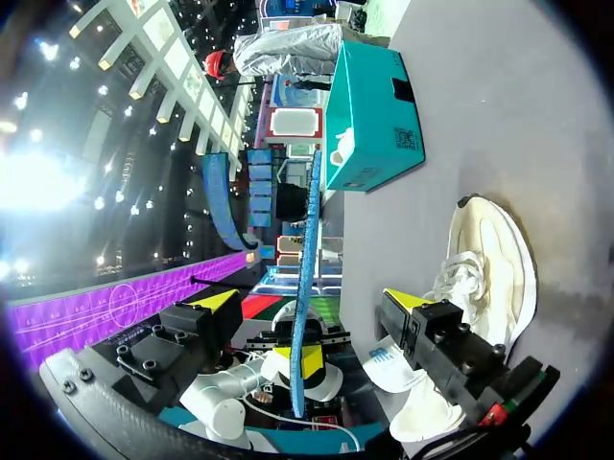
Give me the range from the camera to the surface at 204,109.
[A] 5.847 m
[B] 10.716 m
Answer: A
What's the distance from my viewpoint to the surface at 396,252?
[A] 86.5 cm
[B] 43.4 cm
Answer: B
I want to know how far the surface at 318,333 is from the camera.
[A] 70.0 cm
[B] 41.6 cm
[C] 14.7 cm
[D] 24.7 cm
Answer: D
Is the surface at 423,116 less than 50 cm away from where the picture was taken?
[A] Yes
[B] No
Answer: A
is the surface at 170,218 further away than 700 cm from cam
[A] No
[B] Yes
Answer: A
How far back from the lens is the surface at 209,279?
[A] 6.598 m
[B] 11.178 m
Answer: A
